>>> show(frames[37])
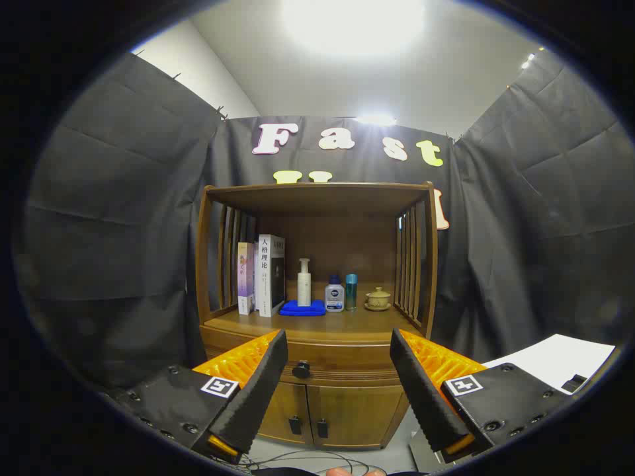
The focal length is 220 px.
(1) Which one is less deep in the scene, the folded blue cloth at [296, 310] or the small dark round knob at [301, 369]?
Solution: The small dark round knob
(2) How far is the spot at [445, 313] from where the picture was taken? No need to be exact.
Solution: 41 in
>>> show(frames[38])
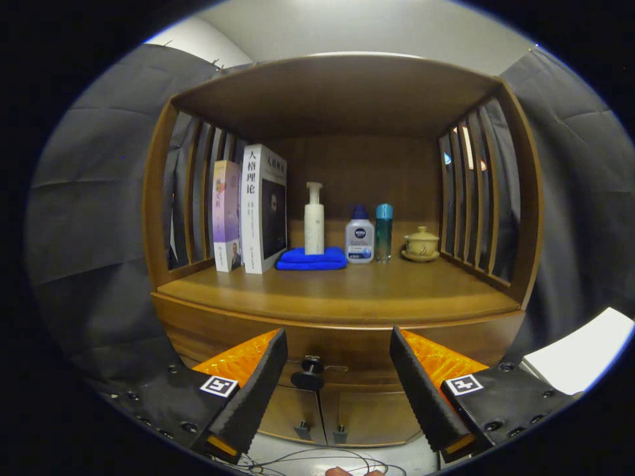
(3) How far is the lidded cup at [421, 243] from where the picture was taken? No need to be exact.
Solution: 17 in
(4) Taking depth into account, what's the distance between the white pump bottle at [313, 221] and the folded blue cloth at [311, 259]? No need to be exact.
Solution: 4 in
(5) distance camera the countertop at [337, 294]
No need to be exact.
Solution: 11 in
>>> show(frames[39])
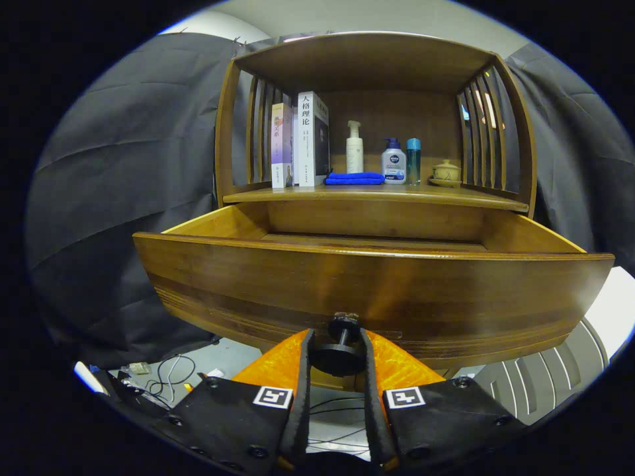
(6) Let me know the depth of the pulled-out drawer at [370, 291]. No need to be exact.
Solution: 5 in
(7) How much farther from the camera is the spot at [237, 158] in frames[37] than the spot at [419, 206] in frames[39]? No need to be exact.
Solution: 34 in
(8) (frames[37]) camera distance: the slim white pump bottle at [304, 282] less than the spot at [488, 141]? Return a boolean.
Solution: True
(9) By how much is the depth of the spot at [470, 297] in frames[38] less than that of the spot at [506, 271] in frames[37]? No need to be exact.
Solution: 20 in
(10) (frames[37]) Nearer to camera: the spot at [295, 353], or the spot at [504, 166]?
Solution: The spot at [295, 353]
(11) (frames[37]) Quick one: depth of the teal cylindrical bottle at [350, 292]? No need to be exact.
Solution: 26 in
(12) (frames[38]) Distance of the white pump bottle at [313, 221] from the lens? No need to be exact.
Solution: 18 in
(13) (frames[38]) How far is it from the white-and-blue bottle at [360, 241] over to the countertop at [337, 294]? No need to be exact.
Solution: 7 in
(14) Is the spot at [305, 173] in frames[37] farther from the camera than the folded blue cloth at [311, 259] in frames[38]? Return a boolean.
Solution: True
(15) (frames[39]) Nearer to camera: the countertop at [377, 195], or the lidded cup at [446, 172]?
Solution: The countertop
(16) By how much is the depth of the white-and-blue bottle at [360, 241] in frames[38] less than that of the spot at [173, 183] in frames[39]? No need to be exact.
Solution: 13 in
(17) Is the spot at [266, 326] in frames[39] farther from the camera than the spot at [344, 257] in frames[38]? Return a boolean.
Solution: False
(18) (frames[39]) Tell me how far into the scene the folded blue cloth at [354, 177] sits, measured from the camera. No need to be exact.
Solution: 19 in
